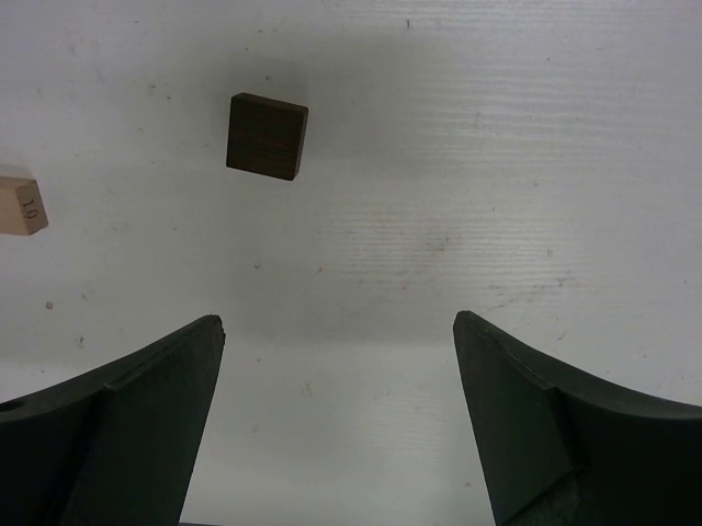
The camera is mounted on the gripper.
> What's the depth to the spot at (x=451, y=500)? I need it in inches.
The camera is 12.1 inches from the spot at (x=451, y=500).
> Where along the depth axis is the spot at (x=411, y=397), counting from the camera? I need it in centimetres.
Its depth is about 26.0 centimetres.
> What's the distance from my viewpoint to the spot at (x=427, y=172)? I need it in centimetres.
Depth: 19.4 centimetres.
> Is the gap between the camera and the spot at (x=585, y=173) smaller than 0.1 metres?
No.
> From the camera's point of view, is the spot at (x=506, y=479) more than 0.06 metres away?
Yes.
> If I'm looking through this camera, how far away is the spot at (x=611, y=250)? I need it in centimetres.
I'd say 20.5 centimetres.
